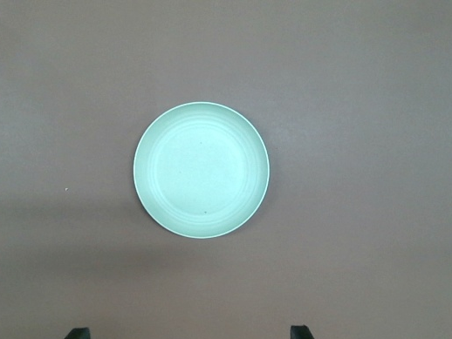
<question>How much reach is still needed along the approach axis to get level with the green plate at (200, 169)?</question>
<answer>The green plate at (200, 169) is 0.423 m ahead.</answer>
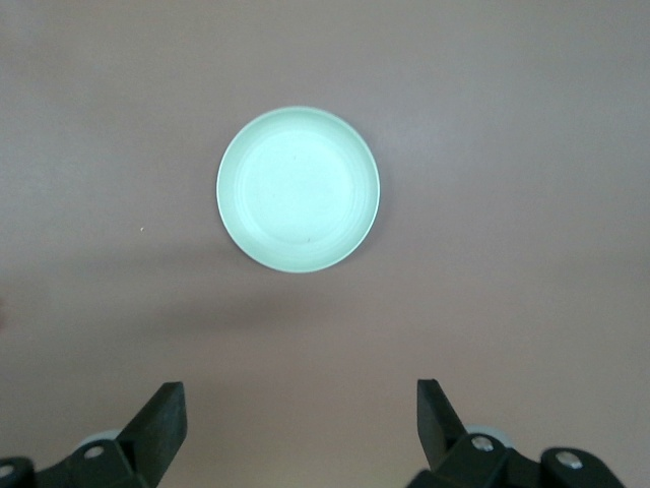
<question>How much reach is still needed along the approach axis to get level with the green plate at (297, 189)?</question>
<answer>The green plate at (297, 189) is 0.411 m ahead.</answer>
